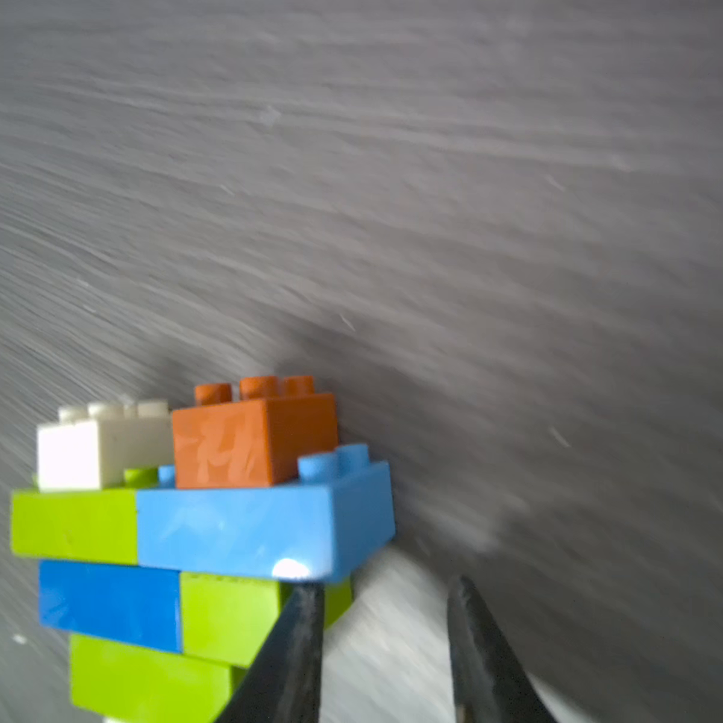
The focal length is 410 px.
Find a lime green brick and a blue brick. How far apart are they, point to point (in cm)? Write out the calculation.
Lime green brick: at (67, 525), depth ~ 11.5 cm
Blue brick: at (119, 604), depth ~ 10.7 cm
Gap in the image plane ~ 2.6 cm
Depth gap = 11.5 - 10.7 = 0.8 cm
Total distance = sqrt(gap in the image plane**2 + depth gap**2) = sqrt(2.6**2 + 0.8**2) = 2.7 cm
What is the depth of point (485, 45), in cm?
11.1
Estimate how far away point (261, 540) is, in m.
0.09
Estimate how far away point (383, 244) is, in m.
0.12
